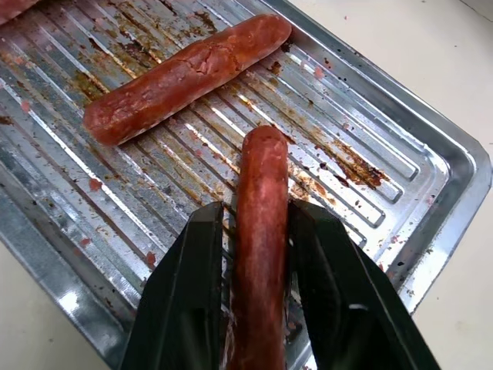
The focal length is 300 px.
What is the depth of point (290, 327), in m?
0.097
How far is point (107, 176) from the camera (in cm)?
10.9
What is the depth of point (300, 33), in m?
0.142
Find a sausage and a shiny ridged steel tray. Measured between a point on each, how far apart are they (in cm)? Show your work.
Sausage: pixel (131, 109), depth ≈ 10.4 cm
Shiny ridged steel tray: pixel (93, 213), depth ≈ 10.3 cm
Gap across the image ≈ 3.8 cm
Depth gap = 10.4 − 10.3 = 0.1 cm
Total distance = √(gap across the image² + depth gap²) = √(3.8² + 0.1²) = 3.8 cm
